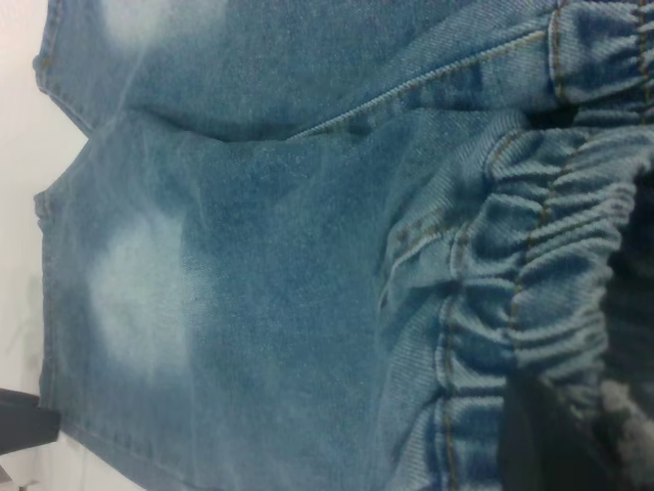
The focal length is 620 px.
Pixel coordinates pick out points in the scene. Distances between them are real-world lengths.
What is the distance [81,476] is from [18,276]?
0.192 m

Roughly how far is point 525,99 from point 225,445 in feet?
0.699

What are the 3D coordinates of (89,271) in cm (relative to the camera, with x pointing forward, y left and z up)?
(42.6, 15.8, -1.4)

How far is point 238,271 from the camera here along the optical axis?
29.5cm

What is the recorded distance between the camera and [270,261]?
27.8cm

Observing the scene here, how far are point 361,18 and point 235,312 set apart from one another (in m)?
0.142

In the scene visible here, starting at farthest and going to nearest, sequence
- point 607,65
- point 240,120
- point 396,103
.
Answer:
point 240,120
point 396,103
point 607,65

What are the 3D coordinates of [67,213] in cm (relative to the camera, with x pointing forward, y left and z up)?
(45.4, 18.4, 2.7)

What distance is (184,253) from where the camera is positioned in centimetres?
32.7

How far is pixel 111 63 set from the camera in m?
0.406

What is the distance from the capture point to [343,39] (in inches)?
9.75

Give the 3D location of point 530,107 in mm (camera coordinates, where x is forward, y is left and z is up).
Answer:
(187, -62, 43)

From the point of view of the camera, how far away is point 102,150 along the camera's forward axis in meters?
0.405

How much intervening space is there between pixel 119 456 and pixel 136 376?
0.188 ft

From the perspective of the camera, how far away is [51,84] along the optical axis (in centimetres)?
48.4

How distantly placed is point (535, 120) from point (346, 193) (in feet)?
0.255

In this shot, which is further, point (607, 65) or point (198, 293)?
point (198, 293)

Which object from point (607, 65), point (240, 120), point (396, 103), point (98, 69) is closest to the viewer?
point (607, 65)

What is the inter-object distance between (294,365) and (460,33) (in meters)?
0.148

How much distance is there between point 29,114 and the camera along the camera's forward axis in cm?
52.1

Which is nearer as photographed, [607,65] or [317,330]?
[607,65]

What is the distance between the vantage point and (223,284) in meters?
0.303
